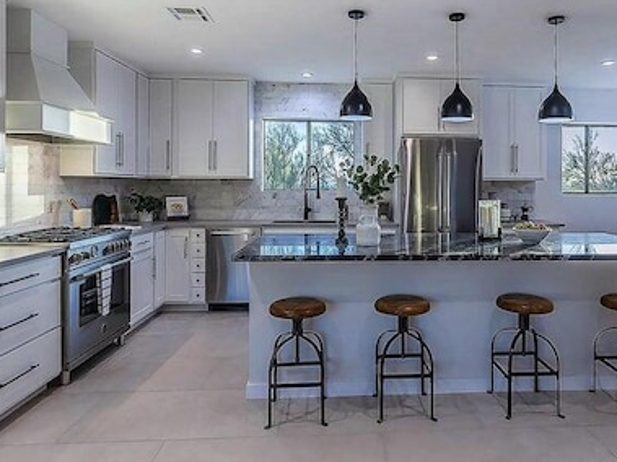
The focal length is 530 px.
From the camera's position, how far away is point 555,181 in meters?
6.13

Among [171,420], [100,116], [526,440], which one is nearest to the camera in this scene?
[526,440]

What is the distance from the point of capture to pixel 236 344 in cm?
464

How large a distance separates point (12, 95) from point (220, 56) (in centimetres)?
185

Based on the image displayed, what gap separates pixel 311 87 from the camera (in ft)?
20.3

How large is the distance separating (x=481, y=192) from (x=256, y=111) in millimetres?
2722

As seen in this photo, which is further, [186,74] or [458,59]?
[186,74]

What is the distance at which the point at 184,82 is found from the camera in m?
5.94

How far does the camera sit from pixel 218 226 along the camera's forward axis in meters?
5.74

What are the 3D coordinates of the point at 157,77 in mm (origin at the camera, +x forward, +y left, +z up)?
(5957, 1576, 1647)

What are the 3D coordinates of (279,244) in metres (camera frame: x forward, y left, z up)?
(3.48, 0.17, -0.08)

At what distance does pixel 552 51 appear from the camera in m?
4.40

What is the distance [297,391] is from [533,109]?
4.21 metres

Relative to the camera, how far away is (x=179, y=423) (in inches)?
124

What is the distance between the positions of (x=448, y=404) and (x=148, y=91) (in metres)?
4.53

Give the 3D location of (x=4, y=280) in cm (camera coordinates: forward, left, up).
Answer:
(314, 158, -26)

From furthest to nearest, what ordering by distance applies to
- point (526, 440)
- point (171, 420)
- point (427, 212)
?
point (427, 212) → point (171, 420) → point (526, 440)

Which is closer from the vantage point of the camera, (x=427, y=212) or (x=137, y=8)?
(x=137, y=8)

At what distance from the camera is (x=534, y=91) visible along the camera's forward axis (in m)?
5.75

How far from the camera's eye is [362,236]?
10.9ft

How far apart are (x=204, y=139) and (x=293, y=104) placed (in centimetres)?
108

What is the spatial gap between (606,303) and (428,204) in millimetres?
2670

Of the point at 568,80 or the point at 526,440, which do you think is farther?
the point at 568,80
